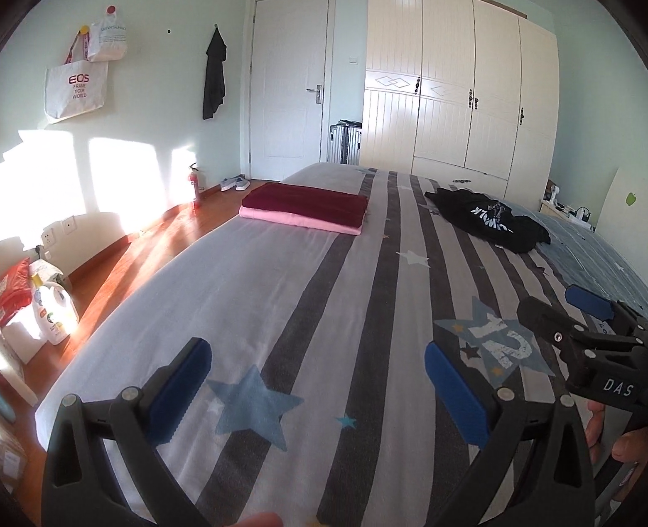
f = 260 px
From the fire extinguisher seen at (194, 185) to the crumpled black T-shirt seen at (492, 220) it is 203cm.
The image puts the cream wardrobe seen at (459, 99) at a depth of 132cm.
Going straight from the cream wardrobe seen at (459, 99) to the suitcase seen at (344, 143) covers 95cm.
From the lens, the fire extinguisher seen at (194, 185) is about 182cm away.
The distance of the white door seen at (290, 83) from the striped bed seen at (284, 291) is about 239cm.
The Euclidean distance from the surface at (305, 76) to the folded dark red garment seen at (305, 201) measures 207cm.
The distance from the camera to the folded dark red garment seen at (305, 201) comes out to 63cm.
As for the surface at (445, 165) and the crumpled black T-shirt seen at (492, 220), the farther away is the surface at (445, 165).
